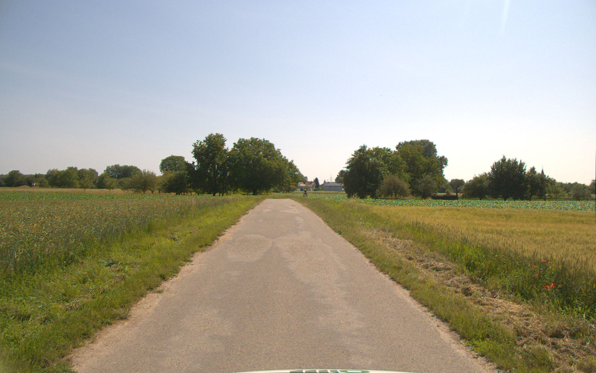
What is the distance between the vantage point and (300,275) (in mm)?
8301

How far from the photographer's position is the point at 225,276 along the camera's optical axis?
27.1 ft

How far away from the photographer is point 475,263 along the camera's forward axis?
360 inches

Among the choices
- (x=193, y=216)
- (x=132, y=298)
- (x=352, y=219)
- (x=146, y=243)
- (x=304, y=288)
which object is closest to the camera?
(x=132, y=298)

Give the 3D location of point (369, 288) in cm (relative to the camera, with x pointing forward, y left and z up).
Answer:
(746, -100, -149)

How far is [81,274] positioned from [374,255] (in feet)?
18.4

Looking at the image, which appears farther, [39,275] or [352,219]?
[352,219]

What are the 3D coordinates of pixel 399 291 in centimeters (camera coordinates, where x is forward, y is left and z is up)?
(738, -143, -151)

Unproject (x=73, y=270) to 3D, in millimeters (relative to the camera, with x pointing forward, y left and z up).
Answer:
(8007, 3664, -1328)

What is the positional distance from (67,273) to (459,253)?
7137mm

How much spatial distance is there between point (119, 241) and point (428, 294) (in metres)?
7.18

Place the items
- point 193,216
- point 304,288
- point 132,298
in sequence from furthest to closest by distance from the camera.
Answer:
point 193,216 > point 304,288 > point 132,298

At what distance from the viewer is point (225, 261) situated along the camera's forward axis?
32.6 feet

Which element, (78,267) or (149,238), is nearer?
(78,267)

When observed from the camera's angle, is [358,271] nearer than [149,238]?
Yes

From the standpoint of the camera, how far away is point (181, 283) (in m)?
7.80

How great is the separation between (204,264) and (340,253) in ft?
10.2

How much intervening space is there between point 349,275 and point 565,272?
3.31 metres

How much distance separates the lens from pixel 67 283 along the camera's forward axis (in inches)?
276

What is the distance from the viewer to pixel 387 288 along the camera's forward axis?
24.5 feet

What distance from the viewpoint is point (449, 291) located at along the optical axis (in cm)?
695

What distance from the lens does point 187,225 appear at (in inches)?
656

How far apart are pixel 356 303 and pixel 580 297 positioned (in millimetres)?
2756
